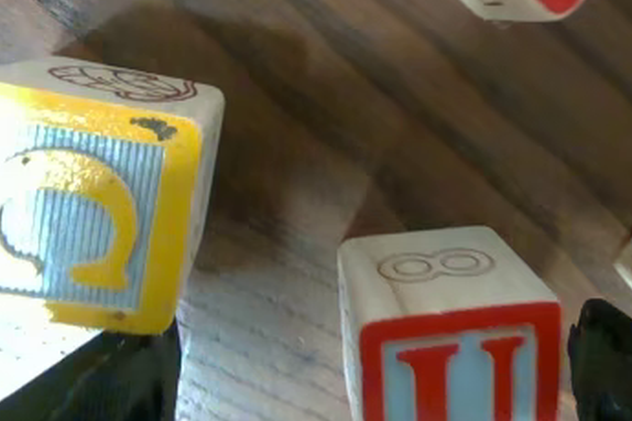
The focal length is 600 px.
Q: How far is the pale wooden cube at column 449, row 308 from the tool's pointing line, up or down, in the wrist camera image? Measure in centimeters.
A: Up by 1.2 centimeters
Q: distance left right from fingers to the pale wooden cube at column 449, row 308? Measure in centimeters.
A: Right by 1.2 centimeters
